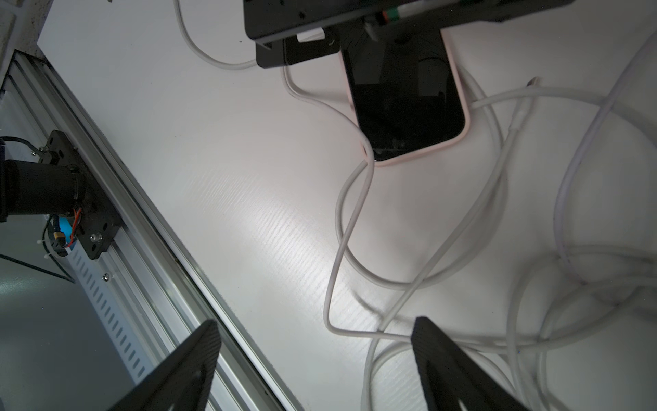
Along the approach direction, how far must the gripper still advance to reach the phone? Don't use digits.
One hundred thirty-one millimetres.
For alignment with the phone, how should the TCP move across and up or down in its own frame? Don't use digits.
Sixty-seven millimetres to the right and seventy-five millimetres up.
